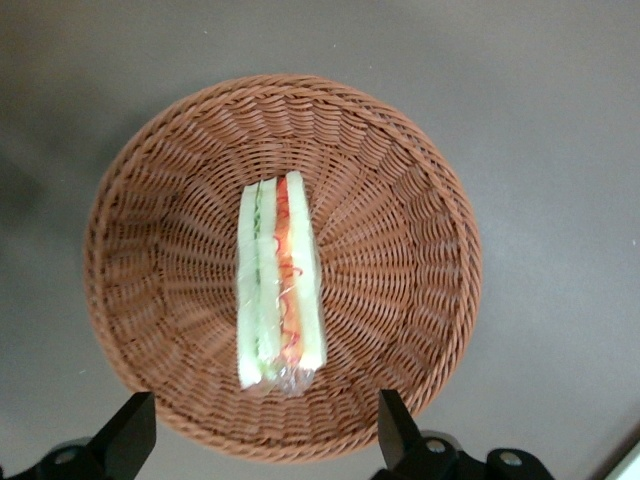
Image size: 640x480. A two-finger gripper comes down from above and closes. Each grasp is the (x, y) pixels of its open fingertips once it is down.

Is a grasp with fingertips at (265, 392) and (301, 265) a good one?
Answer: No

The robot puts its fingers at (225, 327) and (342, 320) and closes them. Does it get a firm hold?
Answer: Yes

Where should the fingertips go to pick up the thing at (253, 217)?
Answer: [[220, 289], [337, 278]]

